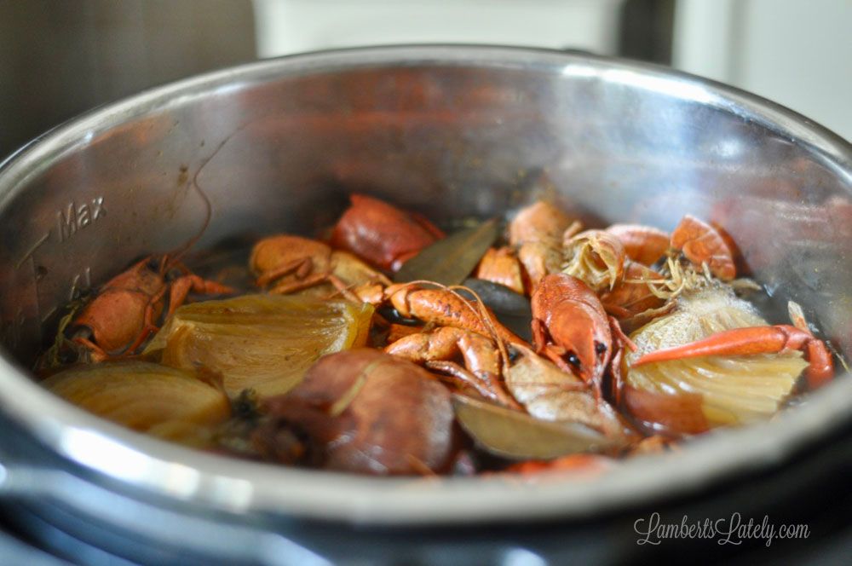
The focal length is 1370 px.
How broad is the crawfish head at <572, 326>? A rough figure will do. Something like 2 cm.
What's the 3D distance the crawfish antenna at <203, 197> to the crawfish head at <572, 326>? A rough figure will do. Somewhere around 13 cm.
